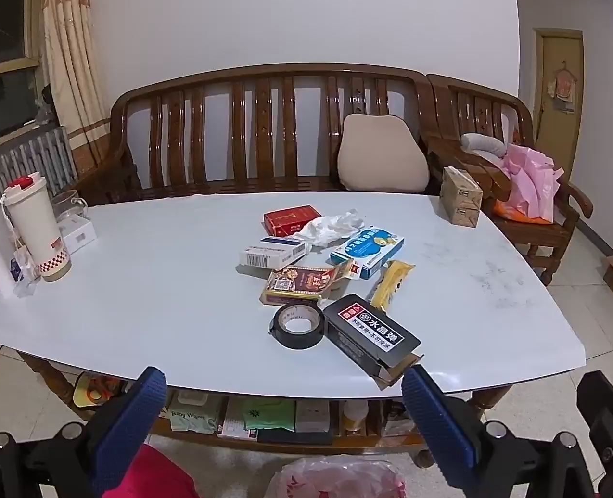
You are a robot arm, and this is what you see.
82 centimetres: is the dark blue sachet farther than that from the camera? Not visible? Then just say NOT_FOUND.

NOT_FOUND

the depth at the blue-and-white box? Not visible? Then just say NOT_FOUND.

~40.1 centimetres

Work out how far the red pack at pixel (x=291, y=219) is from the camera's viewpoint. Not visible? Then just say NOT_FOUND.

~48.2 centimetres

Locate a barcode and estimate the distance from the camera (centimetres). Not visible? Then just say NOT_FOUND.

(x=256, y=260), 36.7 centimetres

